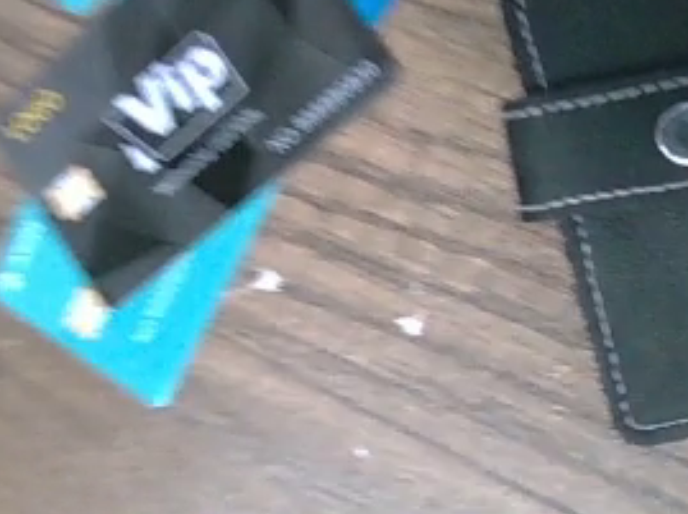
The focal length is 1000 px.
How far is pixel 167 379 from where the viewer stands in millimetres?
228

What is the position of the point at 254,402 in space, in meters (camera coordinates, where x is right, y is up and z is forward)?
(-0.020, -0.033, 0.223)

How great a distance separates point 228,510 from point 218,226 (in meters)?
0.066

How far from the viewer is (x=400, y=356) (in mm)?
212

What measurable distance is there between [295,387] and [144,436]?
0.133 ft

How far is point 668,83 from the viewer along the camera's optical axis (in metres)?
0.172

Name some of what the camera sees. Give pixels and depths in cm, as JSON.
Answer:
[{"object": "black VIP card", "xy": [203, 95], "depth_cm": 21.9}]

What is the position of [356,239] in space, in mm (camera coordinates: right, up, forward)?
(2, 3, 213)

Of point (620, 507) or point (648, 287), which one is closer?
point (648, 287)

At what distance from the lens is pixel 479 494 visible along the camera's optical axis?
0.210 metres

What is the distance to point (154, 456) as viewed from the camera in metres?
0.231

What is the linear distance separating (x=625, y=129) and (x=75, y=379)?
13.7 centimetres

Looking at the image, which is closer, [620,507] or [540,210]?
[540,210]

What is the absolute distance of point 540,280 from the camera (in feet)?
0.667

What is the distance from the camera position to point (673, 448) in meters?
0.198

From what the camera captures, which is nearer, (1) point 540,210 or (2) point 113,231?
(1) point 540,210

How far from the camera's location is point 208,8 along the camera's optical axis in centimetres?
21.7

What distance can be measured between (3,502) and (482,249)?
13.7 centimetres
